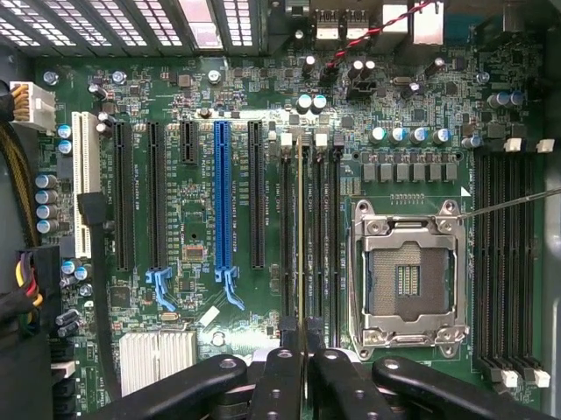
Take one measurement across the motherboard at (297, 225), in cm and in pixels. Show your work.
Physical size ≈ 31.9 cm
Edge pixels: (42, 236), (540, 216)
Size in the image = √((540 - 42)² + (236 - 216)²) = 498 px
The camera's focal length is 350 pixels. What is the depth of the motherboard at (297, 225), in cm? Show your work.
Distance from the camera = focal length · physical size / size in the image = 350 · 31.9 / 498 = 22.4 cm
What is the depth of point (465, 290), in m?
0.22
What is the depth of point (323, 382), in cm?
9.6
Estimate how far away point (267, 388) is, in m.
0.09
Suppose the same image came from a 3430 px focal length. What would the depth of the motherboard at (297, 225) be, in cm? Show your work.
Distance from the camera = focal length · physical size / size in the image = 3430 · 31.9 / 498 = 219.7 cm
